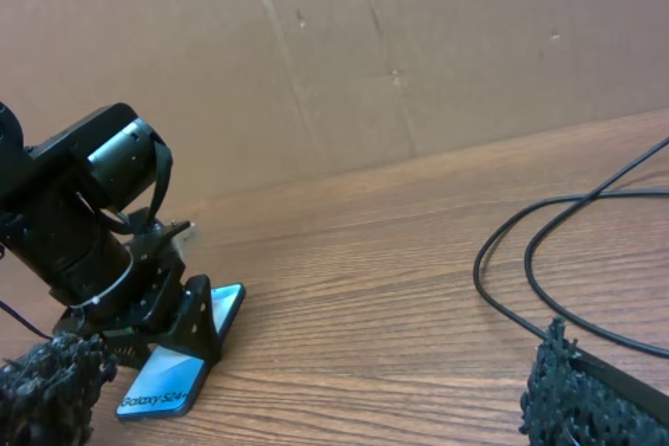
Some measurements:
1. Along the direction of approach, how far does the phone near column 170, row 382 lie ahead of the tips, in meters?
0.211 m
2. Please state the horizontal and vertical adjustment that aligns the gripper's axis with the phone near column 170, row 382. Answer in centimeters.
Left: 12.9 cm, down: 23.7 cm
